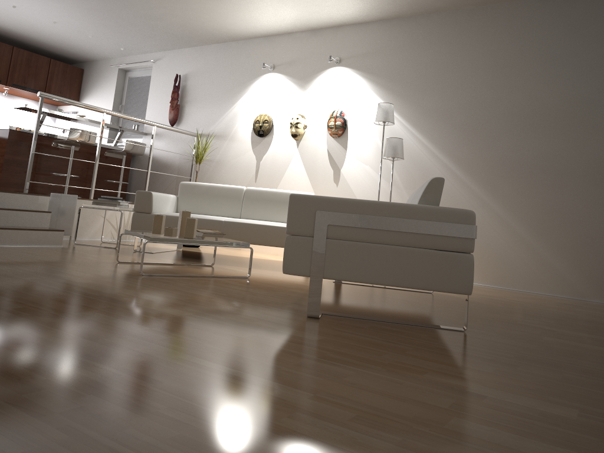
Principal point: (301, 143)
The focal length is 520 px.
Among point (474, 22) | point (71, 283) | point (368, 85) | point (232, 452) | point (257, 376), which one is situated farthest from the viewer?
point (368, 85)

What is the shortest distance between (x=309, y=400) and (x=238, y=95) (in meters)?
5.85

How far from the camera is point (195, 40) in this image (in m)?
7.29

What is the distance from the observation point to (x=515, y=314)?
3.19 m

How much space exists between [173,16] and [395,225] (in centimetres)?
493

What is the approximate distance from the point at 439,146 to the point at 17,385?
15.2 feet

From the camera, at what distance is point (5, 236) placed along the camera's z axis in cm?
430

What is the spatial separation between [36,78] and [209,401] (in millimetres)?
8322

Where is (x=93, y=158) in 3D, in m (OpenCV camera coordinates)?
(-2.94, 0.20, 7.28)

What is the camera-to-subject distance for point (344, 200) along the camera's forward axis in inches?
98.8

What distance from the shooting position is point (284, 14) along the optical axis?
6.06m

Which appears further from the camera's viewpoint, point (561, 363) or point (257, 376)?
point (561, 363)

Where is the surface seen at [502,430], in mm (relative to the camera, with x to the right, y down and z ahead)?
(485, 692, 1248)

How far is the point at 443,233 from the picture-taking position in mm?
2414

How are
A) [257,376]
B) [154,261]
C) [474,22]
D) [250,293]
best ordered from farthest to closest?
[474,22] > [154,261] > [250,293] > [257,376]

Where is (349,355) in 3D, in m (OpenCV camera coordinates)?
(0.17, 0.74, 1.81)

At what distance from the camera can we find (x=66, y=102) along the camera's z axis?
5573 mm

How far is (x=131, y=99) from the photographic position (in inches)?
331

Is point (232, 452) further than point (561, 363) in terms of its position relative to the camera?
No

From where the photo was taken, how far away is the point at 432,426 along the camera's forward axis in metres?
1.23

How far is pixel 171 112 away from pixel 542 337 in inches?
237

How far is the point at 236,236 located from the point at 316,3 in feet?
8.81
